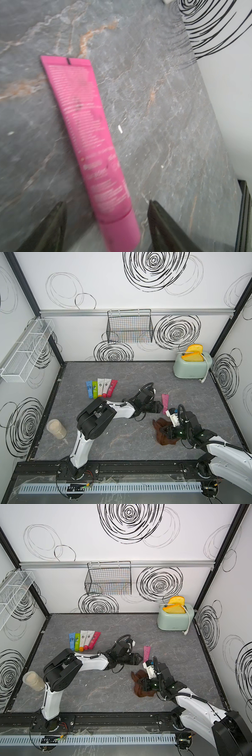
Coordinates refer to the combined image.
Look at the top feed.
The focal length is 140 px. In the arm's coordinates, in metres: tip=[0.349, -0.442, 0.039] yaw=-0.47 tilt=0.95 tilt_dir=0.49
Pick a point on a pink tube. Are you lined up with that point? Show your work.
Pink tube: at (87, 135)
Spot straight below the gripper: (98, 204)
Error right in the image ≈ -0.011 m
Error up in the image ≈ 0.046 m
Image right, in the arm's axes = (cos(yaw), sin(yaw)) = (cos(-0.47), sin(-0.47)) = (0.892, -0.453)
Image up, in the arm's axes = (-sin(yaw), cos(yaw)) = (0.453, 0.892)
Move = error right * image right + error up * image up = -0.011 * (0.892, -0.453) + 0.046 * (0.453, 0.892) = (0.011, 0.046) m
Goal = tip + move = (0.349, -0.442) + (0.011, 0.046) = (0.360, -0.396) m
Distance to move = sqrt(0.011^2 + 0.046^2) = 0.047 m
Lined up (within 0.02 m)? 0.047 >= 0.02, so no
